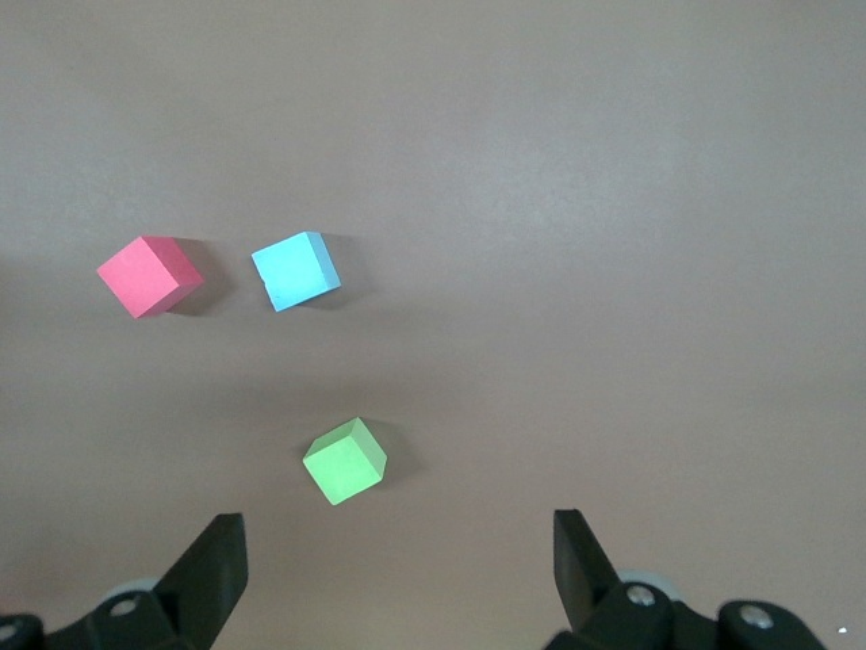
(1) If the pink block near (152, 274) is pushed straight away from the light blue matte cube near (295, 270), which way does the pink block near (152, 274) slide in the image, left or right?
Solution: left
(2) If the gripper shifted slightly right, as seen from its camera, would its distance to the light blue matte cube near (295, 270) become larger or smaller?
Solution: larger
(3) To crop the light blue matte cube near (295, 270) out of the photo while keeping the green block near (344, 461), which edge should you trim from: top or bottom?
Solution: top
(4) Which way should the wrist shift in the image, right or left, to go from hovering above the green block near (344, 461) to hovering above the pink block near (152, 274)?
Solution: left
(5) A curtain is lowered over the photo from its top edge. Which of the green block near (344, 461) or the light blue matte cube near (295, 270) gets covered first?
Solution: the light blue matte cube
